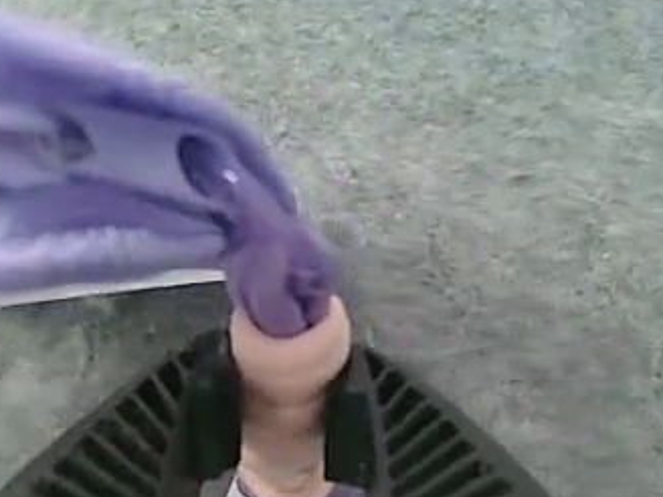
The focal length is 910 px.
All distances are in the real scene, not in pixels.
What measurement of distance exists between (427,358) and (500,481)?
0.456ft

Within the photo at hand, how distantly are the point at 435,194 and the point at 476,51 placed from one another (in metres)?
0.064

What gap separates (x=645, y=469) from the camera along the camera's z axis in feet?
0.704

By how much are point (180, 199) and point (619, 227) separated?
18.6 cm

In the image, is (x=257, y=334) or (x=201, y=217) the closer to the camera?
(x=201, y=217)

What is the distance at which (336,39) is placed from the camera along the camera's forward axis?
12.62 inches

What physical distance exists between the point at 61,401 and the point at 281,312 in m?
0.152

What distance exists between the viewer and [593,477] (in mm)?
215

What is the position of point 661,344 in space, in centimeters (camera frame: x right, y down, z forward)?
(8.4, 2.4, 23.3)

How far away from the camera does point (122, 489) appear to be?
0.099 metres

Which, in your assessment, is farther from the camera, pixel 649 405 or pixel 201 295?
pixel 201 295

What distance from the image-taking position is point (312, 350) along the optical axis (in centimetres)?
12.0

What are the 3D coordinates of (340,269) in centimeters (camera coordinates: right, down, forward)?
(0.3, 0.6, 26.1)

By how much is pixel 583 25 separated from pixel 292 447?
22.3cm

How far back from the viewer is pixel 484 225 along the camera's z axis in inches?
10.36

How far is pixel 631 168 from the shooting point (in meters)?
0.267

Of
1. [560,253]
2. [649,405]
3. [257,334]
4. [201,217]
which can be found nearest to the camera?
[201,217]

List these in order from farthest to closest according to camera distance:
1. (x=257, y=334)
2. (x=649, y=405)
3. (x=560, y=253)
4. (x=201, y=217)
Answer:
1. (x=560, y=253)
2. (x=649, y=405)
3. (x=257, y=334)
4. (x=201, y=217)

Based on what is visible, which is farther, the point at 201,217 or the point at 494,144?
the point at 494,144

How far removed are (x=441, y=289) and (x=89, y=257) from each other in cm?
17.2

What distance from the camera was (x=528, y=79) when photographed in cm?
29.5

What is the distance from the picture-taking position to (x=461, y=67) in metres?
0.303

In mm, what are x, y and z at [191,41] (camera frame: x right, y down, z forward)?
(-51, -76, 331)
